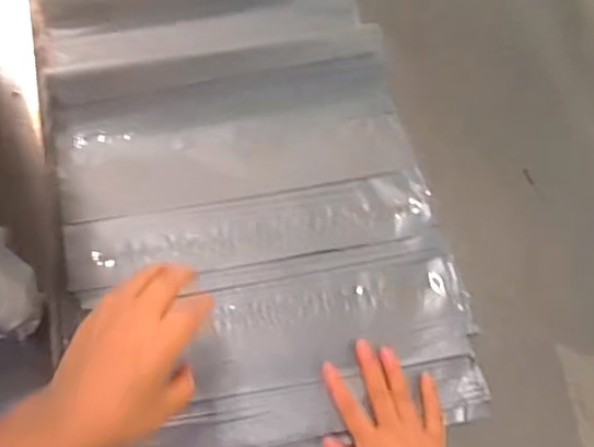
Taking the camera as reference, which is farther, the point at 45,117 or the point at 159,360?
the point at 45,117

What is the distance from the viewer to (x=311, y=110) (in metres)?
0.656

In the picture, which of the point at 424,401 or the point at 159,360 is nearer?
the point at 159,360

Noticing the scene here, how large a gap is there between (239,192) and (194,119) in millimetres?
89

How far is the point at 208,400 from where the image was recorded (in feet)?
1.864

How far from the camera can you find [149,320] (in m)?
0.414

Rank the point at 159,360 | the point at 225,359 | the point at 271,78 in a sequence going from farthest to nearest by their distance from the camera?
1. the point at 271,78
2. the point at 225,359
3. the point at 159,360

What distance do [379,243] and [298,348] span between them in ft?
0.424

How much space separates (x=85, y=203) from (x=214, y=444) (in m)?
0.254

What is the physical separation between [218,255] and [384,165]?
0.194 metres

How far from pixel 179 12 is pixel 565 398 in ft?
1.800

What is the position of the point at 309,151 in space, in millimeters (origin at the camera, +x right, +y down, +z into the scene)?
(11, -75, 648)

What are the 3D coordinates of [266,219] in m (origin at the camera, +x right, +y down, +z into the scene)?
(-0.033, -0.005, 0.627)

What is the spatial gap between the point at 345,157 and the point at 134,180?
21.9cm

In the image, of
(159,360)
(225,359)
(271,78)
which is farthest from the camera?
(271,78)

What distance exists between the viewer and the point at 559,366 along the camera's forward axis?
2.121 ft

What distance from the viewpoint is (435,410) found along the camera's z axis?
593 mm

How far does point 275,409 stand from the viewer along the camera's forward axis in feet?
1.907

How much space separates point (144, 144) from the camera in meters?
0.624

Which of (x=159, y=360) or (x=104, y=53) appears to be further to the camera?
(x=104, y=53)

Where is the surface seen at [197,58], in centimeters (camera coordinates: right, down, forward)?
(-10.4, -17.1, 62.4)

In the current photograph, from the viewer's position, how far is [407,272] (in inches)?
24.86

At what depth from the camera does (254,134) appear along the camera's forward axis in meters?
0.643
